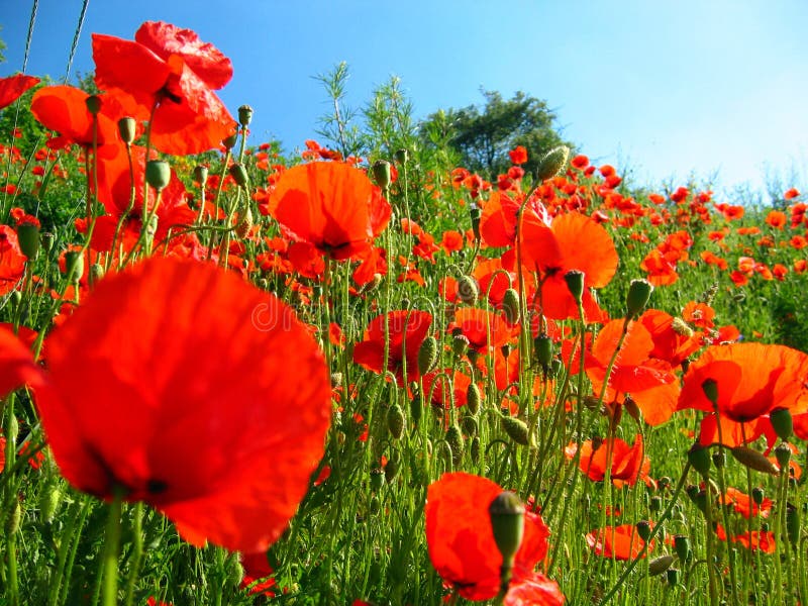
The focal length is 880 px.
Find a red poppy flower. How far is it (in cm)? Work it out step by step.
Location: (169, 85)
Opposite edges: (94, 33), (226, 136)
Apparent size = sqrt((226 - 94)^2 + (136 - 33)^2) = 167 px
Real size: about 6.3 cm
Distance = focal length * real size / apparent size = 880 * 6.3 / 167 = 33.2 cm
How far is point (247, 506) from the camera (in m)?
0.193
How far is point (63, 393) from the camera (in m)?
0.186
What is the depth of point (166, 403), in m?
0.187
